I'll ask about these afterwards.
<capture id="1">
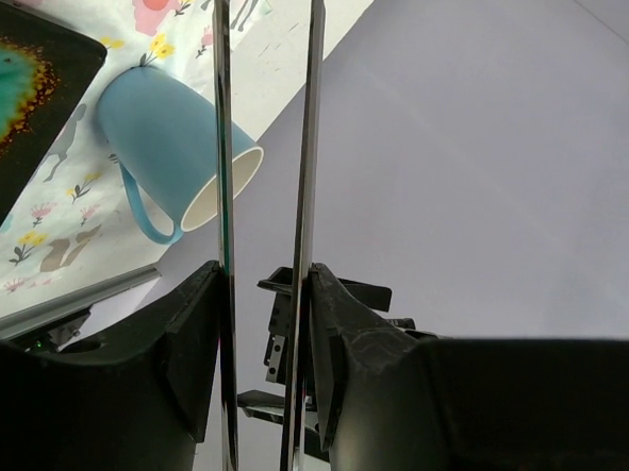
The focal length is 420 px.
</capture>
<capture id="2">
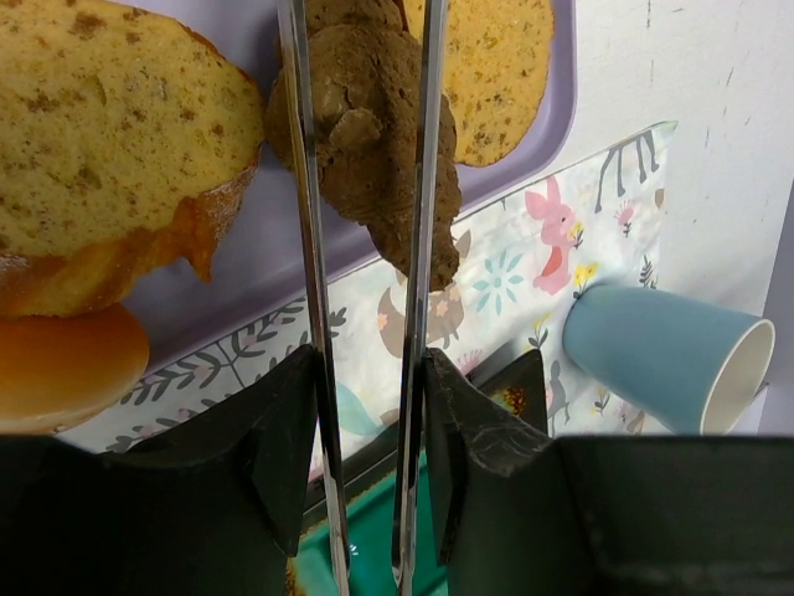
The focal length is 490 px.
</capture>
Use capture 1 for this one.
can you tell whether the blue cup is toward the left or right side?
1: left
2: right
1: left
